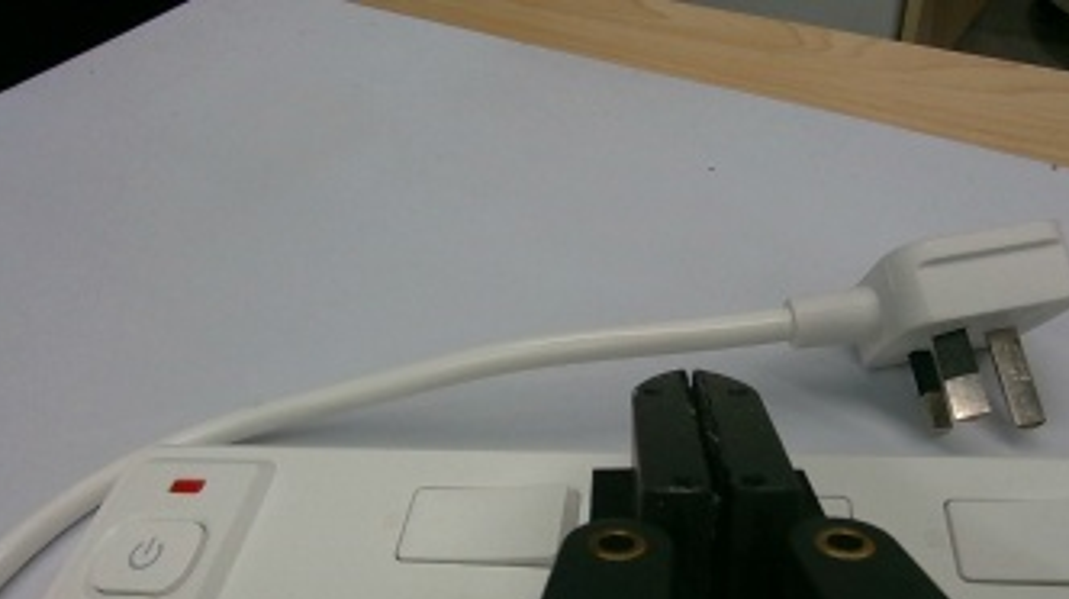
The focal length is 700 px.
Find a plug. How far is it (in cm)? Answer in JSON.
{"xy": [954, 294], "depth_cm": 12.6}
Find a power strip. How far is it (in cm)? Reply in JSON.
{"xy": [268, 555], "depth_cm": 11.6}
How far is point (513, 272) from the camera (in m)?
0.193
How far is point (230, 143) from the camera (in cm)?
25.8
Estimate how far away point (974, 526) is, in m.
0.105
